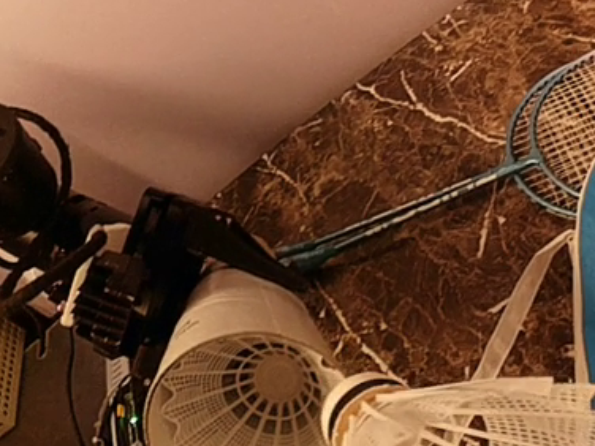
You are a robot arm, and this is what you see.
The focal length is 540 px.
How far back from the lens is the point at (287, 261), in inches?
21.6 inches
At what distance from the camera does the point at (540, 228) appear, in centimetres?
42.1 centimetres
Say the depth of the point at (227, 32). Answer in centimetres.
68.3 centimetres
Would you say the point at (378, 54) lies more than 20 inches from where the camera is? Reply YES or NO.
YES
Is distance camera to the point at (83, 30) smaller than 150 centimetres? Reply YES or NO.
YES
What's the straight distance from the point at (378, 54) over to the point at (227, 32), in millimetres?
225 millimetres
